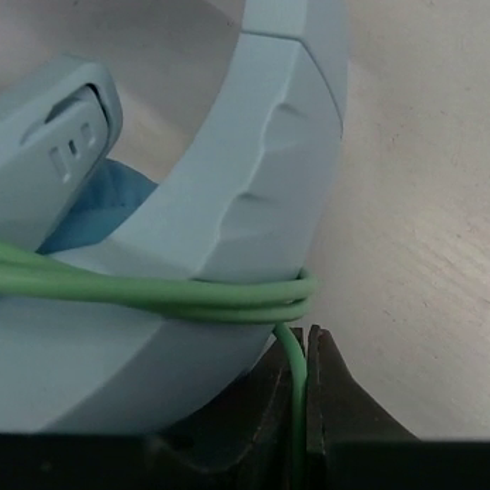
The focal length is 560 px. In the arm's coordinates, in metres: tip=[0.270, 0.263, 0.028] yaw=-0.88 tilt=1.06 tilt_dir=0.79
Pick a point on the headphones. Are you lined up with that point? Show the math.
Headphones: at (26, 365)
Spot straight below the gripper: (306, 343)
Error right in the image ≈ -0.025 m
Error up in the image ≈ -0.007 m
Image right, in the arm's axes = (cos(yaw), sin(yaw)) = (cos(-0.88), sin(-0.88)) = (0.637, -0.771)
Image up, in the arm's axes = (-sin(yaw), cos(yaw)) = (0.771, 0.637)
Move = error right · image right + error up · image up = -0.025 · (0.637, -0.771) + (-0.007) · (0.771, 0.637) = (-0.021, 0.015) m
New position = tip + move = (0.270, 0.263) + (-0.021, 0.015) = (0.249, 0.278) m
Length of the move = √((-0.021)² + 0.015²) = 0.026 m
Lined up (within 0.02 m)? 0.026 ≥ 0.02, so no
